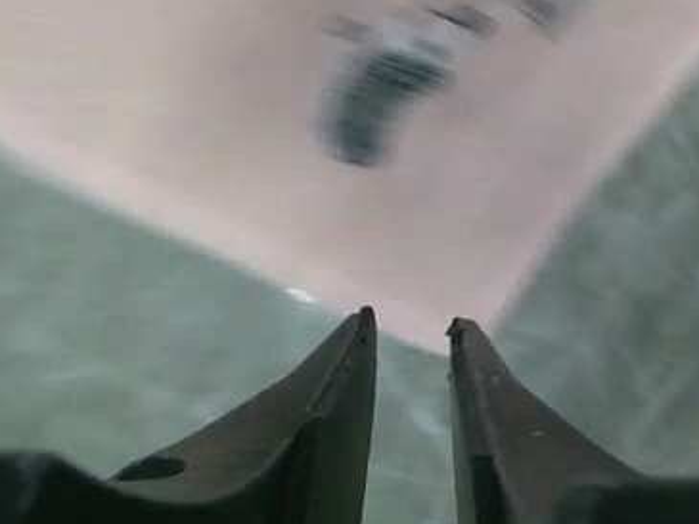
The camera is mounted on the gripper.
Need the farther of pixel (x=676, y=264) and pixel (x=506, y=394) from the camera.
A. pixel (x=676, y=264) B. pixel (x=506, y=394)
Answer: A
Need the farther of pixel (x=232, y=473) and pixel (x=548, y=127) from the camera.
A. pixel (x=232, y=473) B. pixel (x=548, y=127)
Answer: B
Let me know the depth of pixel (x=638, y=178).
A. 20 cm B. 30 cm
Answer: A
Estimate the distance between the camera and pixel (x=598, y=6).
A. 12 cm B. 18 cm
Answer: B
How far does pixel (x=500, y=217) lie from the point of view of this shot?
A. 10 cm B. 44 cm C. 20 cm
Answer: C
What's the distance between pixel (x=500, y=217) and pixel (x=548, y=127)?
A. 5 cm B. 3 cm C. 10 cm
Answer: B
